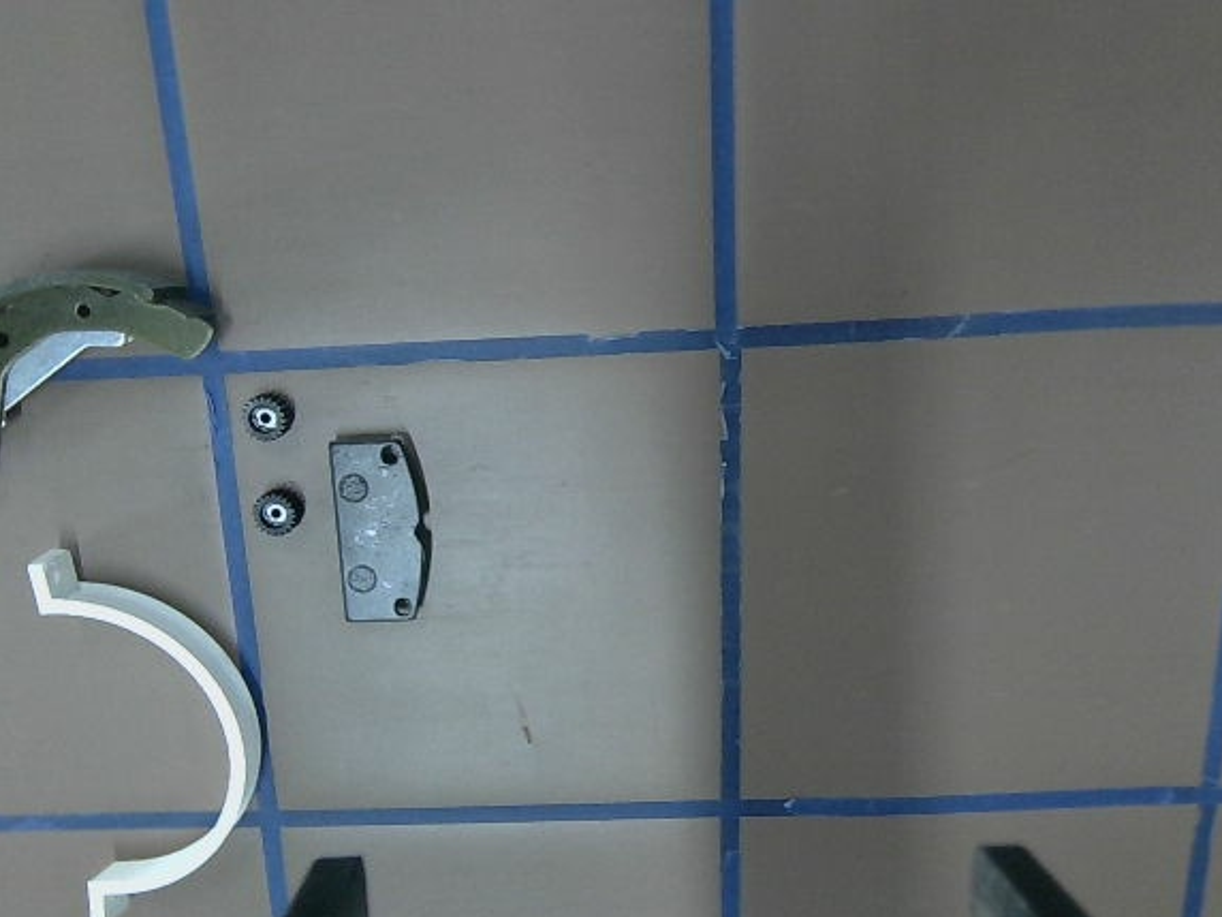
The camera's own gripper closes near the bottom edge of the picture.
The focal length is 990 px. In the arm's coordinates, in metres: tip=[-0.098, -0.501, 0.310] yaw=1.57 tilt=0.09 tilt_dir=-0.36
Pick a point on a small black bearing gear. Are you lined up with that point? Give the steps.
Small black bearing gear: pixel (268, 411)
Where the gripper would land: (635, 505)
Gap right in the image ≈ -0.169 m
Gap up in the image ≈ 0.050 m
Image right, in the arm's axes = (cos(yaw), sin(yaw)) = (cos(1.57), sin(1.57)) = (0.001, 1.000)
Image up, in the arm's axes = (-sin(yaw), cos(yaw)) = (-1.000, 0.001)
Move = gap right · image right + gap up · image up = -0.169 · (0.001, 1.000) + 0.050 · (-1.000, 0.001) = (-0.050, -0.169) m
Target = tip + move = (-0.098, -0.501) + (-0.050, -0.169) = (-0.148, -0.670) m
Distance to move = √((-0.050)² + (-0.169)²) = 0.176 m
Lined up (within 0.02 m)? 0.176 ≥ 0.02, so no
